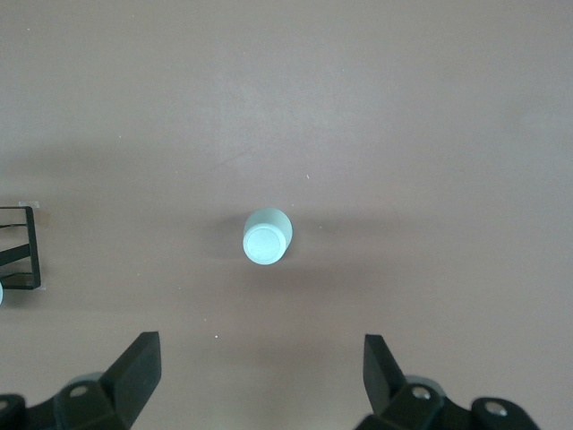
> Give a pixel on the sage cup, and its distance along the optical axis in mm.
(266, 236), 451 mm
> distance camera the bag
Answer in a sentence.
I don't see any bag in this image.
